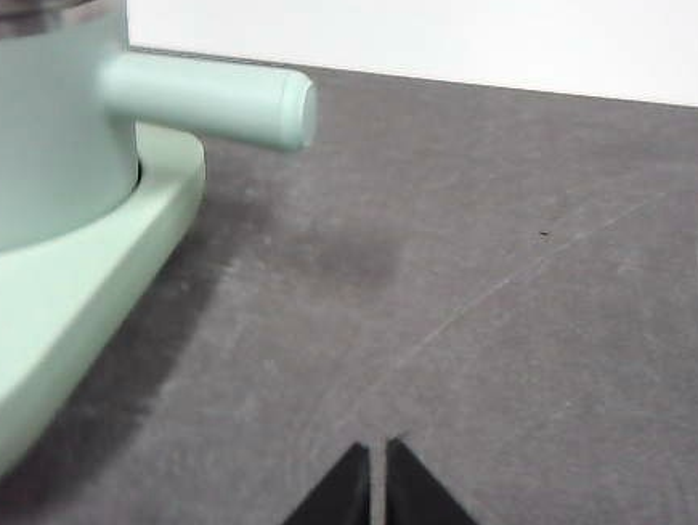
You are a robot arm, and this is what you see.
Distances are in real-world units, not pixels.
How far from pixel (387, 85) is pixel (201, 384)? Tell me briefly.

The estimated distance from pixel (387, 85) to pixel (201, 384) is 43.8 centimetres.

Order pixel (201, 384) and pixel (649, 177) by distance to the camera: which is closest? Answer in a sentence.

For pixel (201, 384) versus pixel (649, 177), closer to the camera is pixel (201, 384).

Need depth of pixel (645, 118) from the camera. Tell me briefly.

From the lens, pixel (645, 118) is about 65.4 centimetres away.

